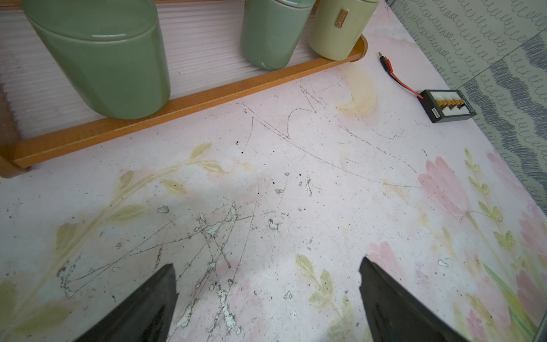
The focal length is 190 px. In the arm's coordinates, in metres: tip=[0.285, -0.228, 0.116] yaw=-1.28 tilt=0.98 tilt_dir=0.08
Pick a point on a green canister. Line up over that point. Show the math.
Green canister: pixel (101, 38)
Spot straight below the gripper: (236, 274)
Gap right in the image ≈ -0.113 m
Gap up in the image ≈ 0.125 m
Image right, in the arm's axes = (cos(yaw), sin(yaw)) = (cos(-1.28), sin(-1.28)) = (0.287, -0.958)
Image up, in the arm's axes = (-sin(yaw), cos(yaw)) = (0.958, 0.287)
Move = gap right * image right + gap up * image up = -0.113 * (0.287, -0.958) + 0.125 * (0.958, 0.287) = (0.087, 0.144) m
New position = tip + move = (0.285, -0.228) + (0.087, 0.144) = (0.372, -0.084) m
Length of the move = sqrt(0.087^2 + 0.144^2) = 0.168 m
Lined up before the move (within 0.02 m)? 0.168 >= 0.02, so no
